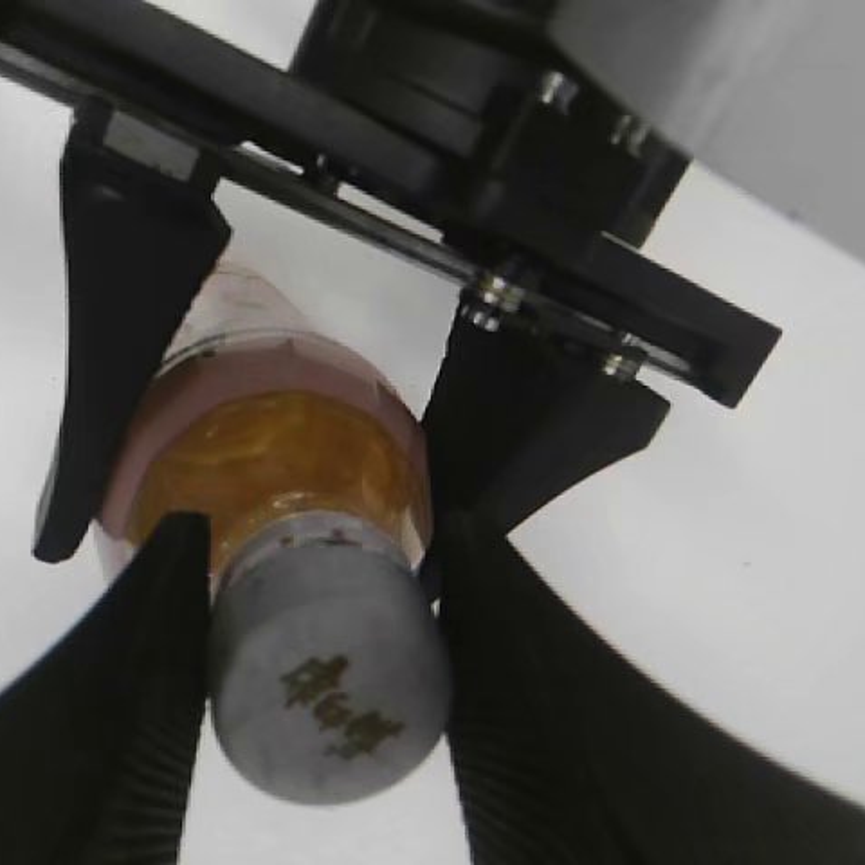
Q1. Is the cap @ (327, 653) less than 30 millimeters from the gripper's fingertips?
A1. Yes.

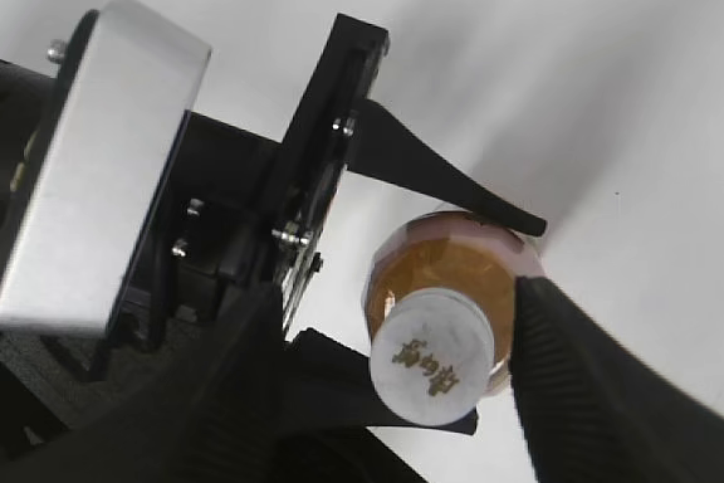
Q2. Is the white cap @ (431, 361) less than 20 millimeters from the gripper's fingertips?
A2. No.

